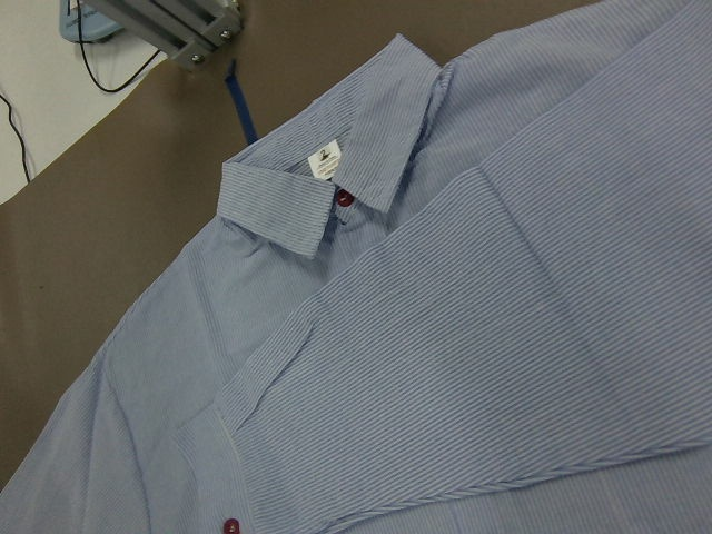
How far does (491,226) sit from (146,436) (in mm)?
320

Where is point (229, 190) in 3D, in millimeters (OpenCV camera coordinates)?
(-97, -57, 392)

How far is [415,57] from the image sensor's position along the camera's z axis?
33.4 cm

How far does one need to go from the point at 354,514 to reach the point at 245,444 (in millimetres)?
95

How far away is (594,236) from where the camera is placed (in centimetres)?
27.9

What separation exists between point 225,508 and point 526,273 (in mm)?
258

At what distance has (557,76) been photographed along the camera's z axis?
0.983ft

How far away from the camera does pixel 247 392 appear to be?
1.232 ft

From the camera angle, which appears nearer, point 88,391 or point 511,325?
point 511,325

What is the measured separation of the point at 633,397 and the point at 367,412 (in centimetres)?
15.3

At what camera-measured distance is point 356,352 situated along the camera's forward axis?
33.9 cm

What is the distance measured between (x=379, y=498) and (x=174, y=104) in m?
0.361

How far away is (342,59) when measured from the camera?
1.235 feet

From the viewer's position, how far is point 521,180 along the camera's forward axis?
302mm

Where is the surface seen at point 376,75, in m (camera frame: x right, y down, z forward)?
(0.013, -0.128, 0.346)

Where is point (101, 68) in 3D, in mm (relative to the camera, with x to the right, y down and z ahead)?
(-337, -261, 678)

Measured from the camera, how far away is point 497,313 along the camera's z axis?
0.298m

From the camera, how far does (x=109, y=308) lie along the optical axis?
0.461 m

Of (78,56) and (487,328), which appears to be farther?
(78,56)

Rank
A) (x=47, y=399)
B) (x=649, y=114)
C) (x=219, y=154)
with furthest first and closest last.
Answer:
(x=47, y=399)
(x=219, y=154)
(x=649, y=114)

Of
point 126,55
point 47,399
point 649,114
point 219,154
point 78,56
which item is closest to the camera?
point 649,114

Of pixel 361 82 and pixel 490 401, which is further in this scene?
pixel 361 82

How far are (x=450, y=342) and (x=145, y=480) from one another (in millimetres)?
279
